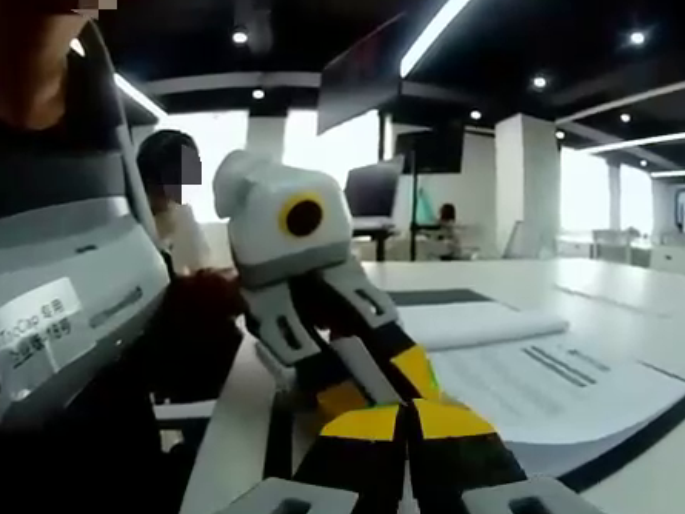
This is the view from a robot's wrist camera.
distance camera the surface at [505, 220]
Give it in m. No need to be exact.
I'd estimate 4.37 metres.
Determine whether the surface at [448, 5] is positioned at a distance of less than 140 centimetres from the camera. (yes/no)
no
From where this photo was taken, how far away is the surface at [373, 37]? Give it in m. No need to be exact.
It's roughly 1.08 metres from the lens.
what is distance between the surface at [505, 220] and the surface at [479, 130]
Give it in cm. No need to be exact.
Roughly 160 centimetres in a straight line.
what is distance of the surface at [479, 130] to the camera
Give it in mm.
It's about 4669 millimetres away.
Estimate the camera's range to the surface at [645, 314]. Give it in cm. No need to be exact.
Depth: 33 centimetres.
